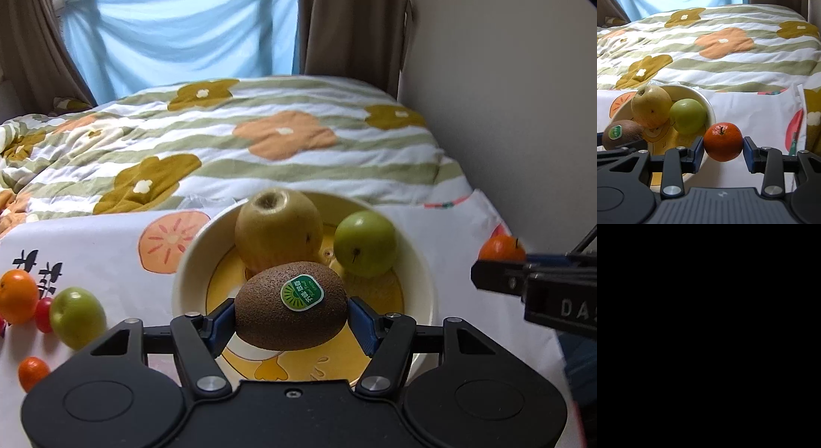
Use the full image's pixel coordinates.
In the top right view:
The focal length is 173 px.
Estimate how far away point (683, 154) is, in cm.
10.0
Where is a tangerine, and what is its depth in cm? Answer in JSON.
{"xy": [722, 141], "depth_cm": 12.4}
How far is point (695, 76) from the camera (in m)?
0.650
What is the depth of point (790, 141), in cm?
22.1
